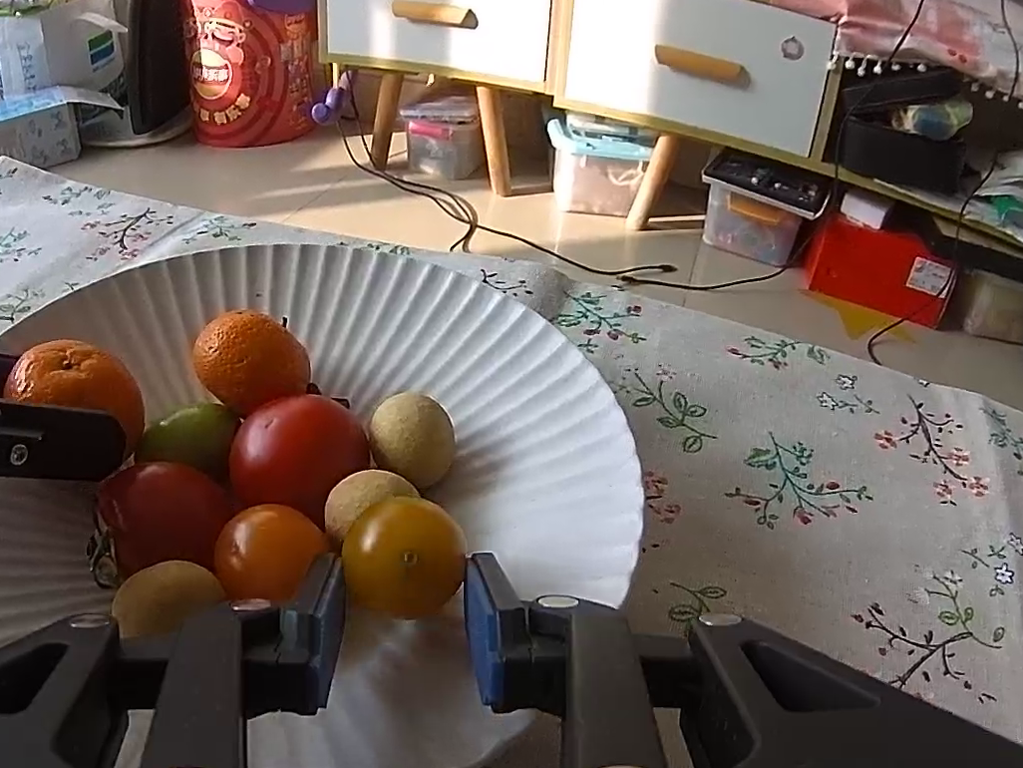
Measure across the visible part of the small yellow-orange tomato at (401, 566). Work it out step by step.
Physical span ≈ 2.5 cm
Opposite edges: (396, 619), (409, 495)
Apparent span = √((409 - 396)² + (619 - 495)²) = 125 px
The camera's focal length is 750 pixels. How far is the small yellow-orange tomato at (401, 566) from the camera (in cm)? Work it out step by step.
Depth = focal length · physical span / apparent span = 750 · 2.5 / 125 = 15.0 cm
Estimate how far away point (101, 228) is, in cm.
36.9
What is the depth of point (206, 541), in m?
0.18
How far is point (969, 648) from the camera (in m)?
0.17
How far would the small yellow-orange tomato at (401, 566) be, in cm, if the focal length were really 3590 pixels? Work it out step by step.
Depth = focal length · physical span / apparent span = 3590 · 2.5 / 125 = 71.8 cm
